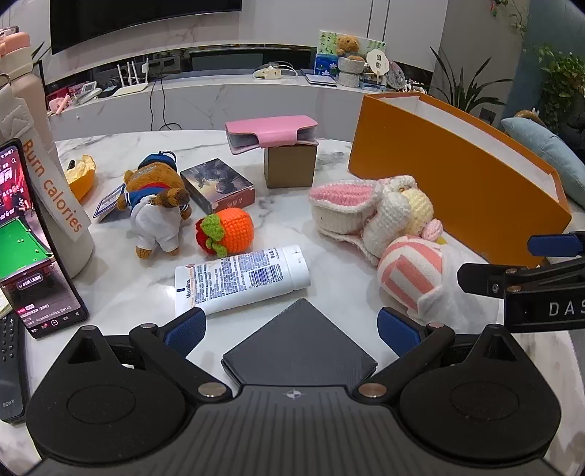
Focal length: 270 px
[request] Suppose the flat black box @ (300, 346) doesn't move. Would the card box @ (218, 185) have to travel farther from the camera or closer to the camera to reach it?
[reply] Closer
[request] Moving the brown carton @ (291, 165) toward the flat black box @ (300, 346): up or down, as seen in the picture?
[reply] Down
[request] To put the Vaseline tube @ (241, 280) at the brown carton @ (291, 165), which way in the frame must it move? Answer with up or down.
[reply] Up
